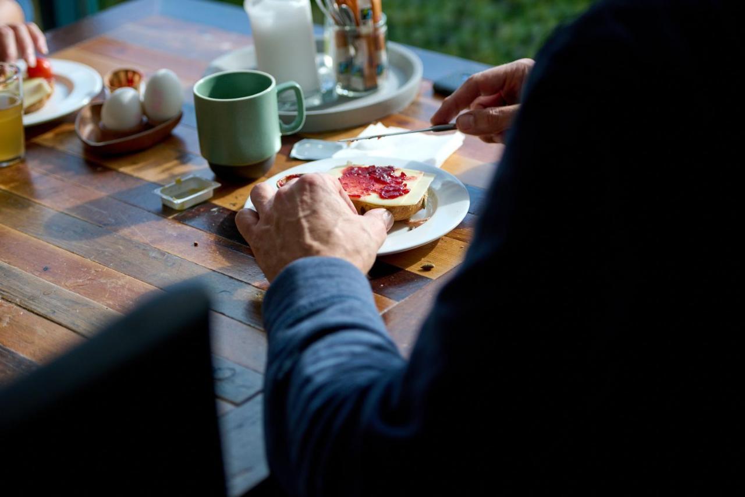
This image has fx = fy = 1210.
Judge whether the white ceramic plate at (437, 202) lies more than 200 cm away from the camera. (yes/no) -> no
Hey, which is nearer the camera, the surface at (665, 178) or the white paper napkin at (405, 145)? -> the surface at (665, 178)
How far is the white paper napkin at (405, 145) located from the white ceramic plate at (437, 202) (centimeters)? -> about 15.2 cm
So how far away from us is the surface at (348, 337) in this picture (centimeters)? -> about 90.0 cm
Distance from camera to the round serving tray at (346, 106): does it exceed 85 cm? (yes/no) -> yes
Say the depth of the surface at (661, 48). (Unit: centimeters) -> about 77.9 cm
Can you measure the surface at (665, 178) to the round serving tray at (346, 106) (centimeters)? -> about 70.4 cm
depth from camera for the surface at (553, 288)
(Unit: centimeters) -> about 79.4 cm
